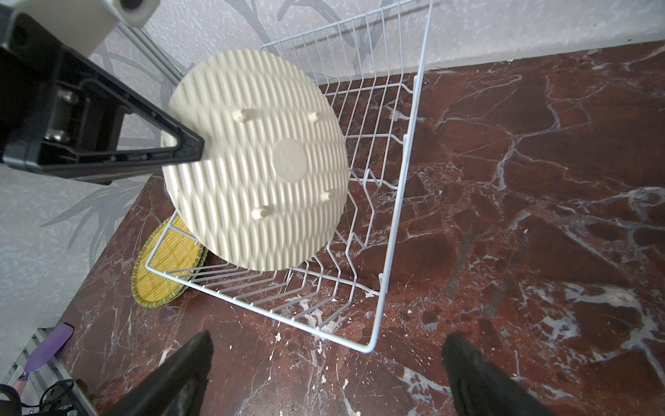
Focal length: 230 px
Along the direction of approach, how far does the ribbed cream plate at pixel 259,200 lie ahead of the tips, in inches? No need to be exact. Use a full sentence.

The fingertips would draw level with the ribbed cream plate at pixel 259,200 after a forward move of 4 in.

Would the jaws have to travel up or down in the wrist-cam image to be aimed directly at the ribbed cream plate at pixel 259,200? Use a full sentence.

For the jaws to point directly at the ribbed cream plate at pixel 259,200, the camera frame direction is up.

left or right of the jaws: the ribbed cream plate at pixel 259,200
Use a full sentence.

To reach the ribbed cream plate at pixel 259,200, the hand has to go left.

